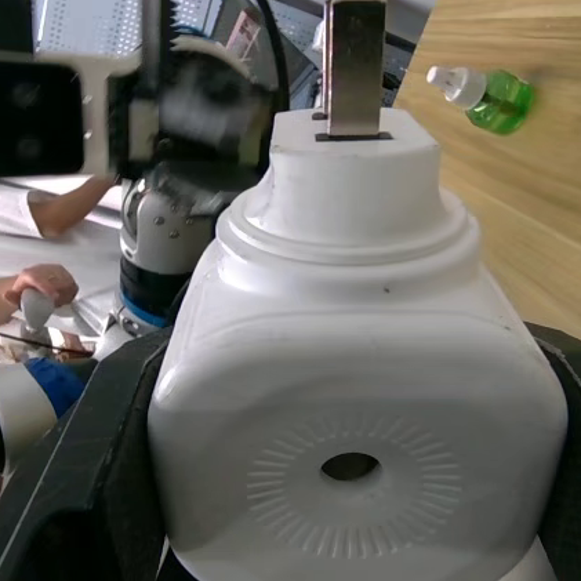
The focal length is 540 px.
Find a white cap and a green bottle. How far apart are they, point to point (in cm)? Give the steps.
White cap: pixel (464, 86), depth ≈ 41.6 cm
Green bottle: pixel (494, 100), depth ≈ 41.6 cm
Gap in the image plane ≈ 2.6 cm
Depth gap = 41.6 − 41.6 = 0.0 cm
Total distance = √(gap in the image plane² + depth gap²) = √(2.6² + 0.0²) = 2.6 cm
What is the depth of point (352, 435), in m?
0.069
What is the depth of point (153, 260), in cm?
29.3
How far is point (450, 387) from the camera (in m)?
0.065
